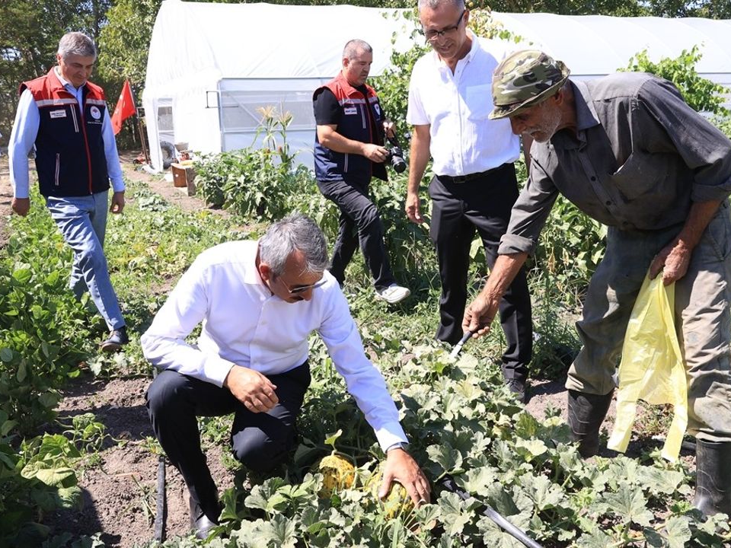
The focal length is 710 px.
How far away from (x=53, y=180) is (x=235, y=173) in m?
5.53

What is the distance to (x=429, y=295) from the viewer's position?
5.40 metres

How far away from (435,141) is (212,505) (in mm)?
2251

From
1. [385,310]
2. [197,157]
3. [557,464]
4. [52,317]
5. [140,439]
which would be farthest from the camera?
[197,157]

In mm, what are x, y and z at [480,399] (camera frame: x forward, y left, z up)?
(3334, -538, -588)

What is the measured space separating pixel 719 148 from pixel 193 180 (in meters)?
11.6

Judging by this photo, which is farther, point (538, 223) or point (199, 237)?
point (199, 237)

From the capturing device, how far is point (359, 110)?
5164 millimetres

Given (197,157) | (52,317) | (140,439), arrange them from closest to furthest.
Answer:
(140,439), (52,317), (197,157)

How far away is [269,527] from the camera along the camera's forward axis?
238 cm

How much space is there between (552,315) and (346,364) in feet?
6.39

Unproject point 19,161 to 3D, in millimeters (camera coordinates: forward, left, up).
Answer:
(4565, 2235, 725)

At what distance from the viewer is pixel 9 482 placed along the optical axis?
2.66 m

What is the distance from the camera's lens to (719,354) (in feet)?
8.42

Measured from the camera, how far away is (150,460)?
3.40 metres

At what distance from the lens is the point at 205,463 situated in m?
2.76

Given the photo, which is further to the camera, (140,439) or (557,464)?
(140,439)

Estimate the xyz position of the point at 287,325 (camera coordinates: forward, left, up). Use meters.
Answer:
(2.78, 0.31, -0.20)

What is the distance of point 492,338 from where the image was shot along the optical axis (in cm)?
443

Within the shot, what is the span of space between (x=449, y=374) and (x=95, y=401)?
205 centimetres

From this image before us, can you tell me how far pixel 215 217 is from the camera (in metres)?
9.86

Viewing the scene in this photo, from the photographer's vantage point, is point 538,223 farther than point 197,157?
No

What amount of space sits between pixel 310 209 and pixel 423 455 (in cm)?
438
